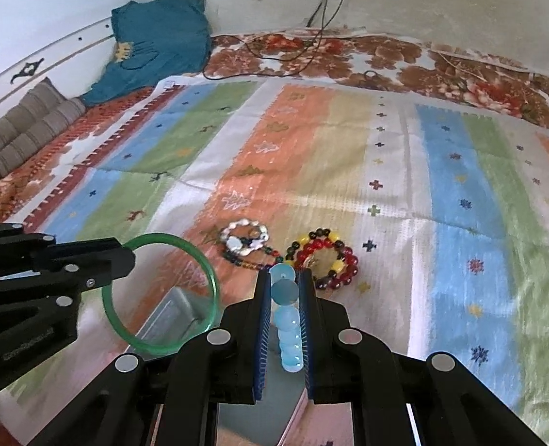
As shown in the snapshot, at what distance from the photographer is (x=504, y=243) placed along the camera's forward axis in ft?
1.03

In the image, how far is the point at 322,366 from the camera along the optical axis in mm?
72

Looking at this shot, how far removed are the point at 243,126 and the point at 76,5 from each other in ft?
3.12

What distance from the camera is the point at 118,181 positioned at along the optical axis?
1.545ft

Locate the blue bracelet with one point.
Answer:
(287, 328)

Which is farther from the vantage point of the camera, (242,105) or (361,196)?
(242,105)

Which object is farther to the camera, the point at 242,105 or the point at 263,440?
the point at 242,105

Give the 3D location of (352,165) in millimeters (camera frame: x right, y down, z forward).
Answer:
(121, -89, 445)

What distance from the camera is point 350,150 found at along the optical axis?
47.6cm

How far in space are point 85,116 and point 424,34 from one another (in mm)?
1078

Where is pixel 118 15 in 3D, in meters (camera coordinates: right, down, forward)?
(-0.652, -0.827, 0.870)

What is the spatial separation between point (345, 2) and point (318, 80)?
0.38 m

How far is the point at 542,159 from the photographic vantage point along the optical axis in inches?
17.13

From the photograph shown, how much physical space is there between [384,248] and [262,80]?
560 millimetres

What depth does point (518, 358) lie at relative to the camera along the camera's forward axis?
0.21 meters

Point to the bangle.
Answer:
[212,285]

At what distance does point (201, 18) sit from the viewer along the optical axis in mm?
917

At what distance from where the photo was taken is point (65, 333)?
0.09 m

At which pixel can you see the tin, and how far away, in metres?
[174,314], 0.256 metres

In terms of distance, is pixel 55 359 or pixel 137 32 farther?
pixel 137 32
